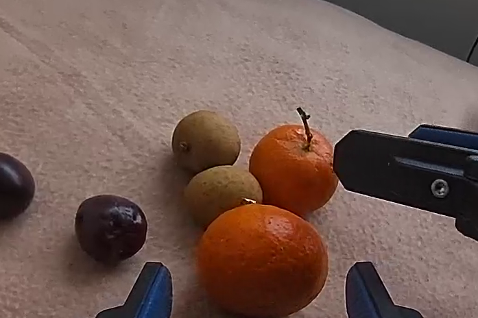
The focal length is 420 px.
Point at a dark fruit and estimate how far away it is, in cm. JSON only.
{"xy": [109, 225], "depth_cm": 12.6}
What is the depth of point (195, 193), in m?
0.151
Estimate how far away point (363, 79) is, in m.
0.261
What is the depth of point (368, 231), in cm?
17.9
